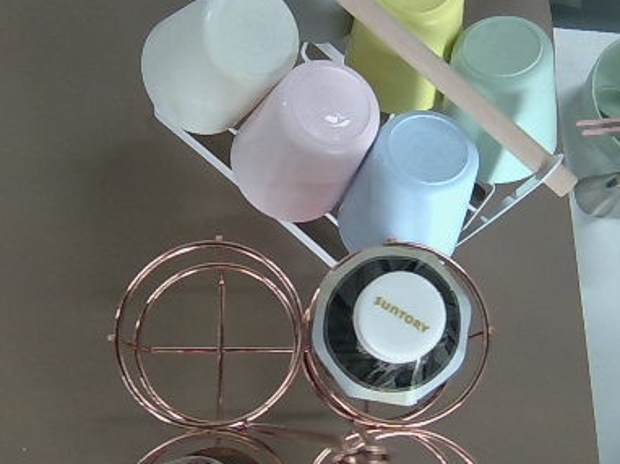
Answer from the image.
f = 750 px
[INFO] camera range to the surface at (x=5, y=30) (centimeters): 54.7
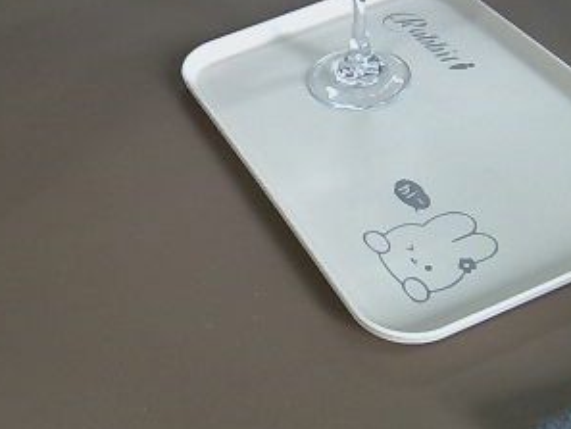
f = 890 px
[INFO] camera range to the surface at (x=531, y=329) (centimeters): 47.1
